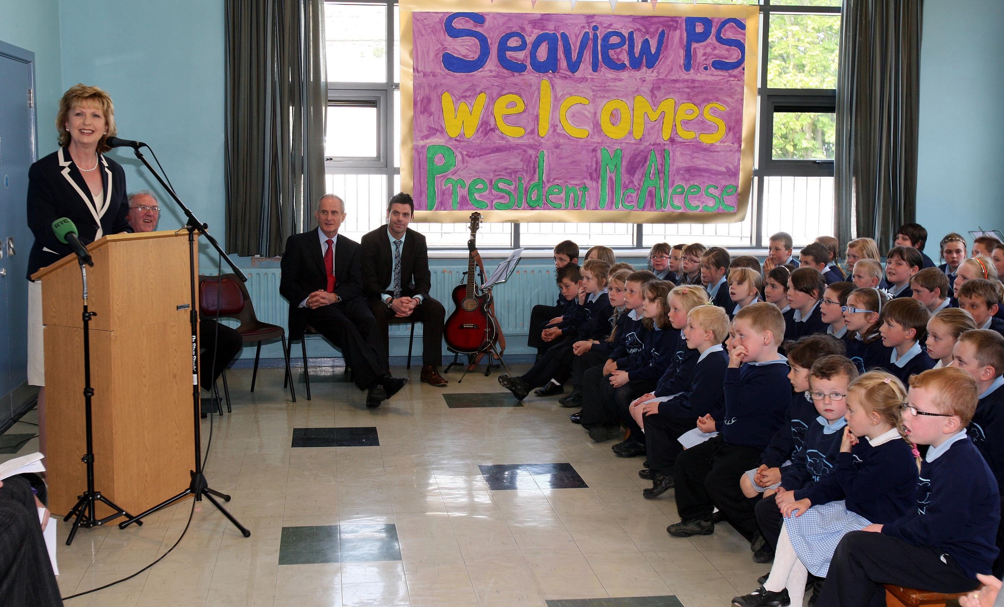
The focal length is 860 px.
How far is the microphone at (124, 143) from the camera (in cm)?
297.7
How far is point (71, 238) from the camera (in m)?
2.744
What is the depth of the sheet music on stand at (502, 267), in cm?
574.2
